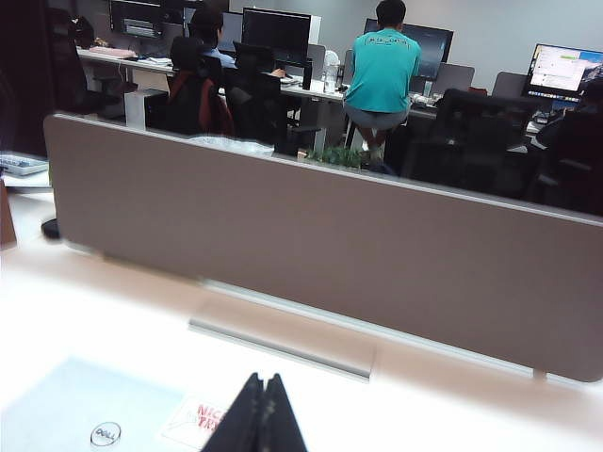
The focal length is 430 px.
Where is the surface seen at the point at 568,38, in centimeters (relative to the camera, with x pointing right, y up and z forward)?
(238.5, 170.2, 390.9)

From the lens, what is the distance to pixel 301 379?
0.768m

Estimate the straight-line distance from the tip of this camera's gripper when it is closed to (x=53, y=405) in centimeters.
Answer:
69.6

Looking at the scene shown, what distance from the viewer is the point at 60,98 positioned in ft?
3.811

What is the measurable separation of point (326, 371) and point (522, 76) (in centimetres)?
387.2

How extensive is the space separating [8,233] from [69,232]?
0.149 meters

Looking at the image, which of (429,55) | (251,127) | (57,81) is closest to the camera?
(57,81)

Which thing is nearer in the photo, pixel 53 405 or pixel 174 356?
pixel 53 405

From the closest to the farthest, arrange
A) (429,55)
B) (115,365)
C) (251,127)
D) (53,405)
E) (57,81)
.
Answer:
(53,405)
(115,365)
(57,81)
(251,127)
(429,55)

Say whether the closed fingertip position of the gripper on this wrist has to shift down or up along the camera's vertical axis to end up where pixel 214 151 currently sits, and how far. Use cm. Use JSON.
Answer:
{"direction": "up", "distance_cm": 17.8}

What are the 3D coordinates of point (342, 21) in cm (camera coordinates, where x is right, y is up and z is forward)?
(35.9, 205.7, 434.9)

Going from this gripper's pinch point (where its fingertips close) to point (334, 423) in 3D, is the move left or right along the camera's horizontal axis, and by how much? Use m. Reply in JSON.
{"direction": "right", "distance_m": 0.053}

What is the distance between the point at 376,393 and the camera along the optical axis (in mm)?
763

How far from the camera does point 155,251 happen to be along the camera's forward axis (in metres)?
0.973

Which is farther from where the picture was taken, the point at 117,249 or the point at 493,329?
the point at 117,249

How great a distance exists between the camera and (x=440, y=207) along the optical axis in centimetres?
74.7

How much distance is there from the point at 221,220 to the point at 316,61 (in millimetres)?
3577

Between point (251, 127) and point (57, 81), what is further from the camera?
point (251, 127)

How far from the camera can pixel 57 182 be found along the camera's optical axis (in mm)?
974

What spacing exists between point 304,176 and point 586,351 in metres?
0.607

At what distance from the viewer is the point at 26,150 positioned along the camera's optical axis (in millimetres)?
1214

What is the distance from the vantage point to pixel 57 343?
78.1 centimetres

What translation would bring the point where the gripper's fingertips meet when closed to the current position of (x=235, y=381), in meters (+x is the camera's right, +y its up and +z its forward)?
(-0.116, -0.237, 0.653)

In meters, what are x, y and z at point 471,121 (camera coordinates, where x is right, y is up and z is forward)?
(0.601, 0.379, 1.570)

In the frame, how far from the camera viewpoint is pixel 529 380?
0.834m

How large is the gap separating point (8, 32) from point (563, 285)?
1361 millimetres

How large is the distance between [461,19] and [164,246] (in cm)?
417.9
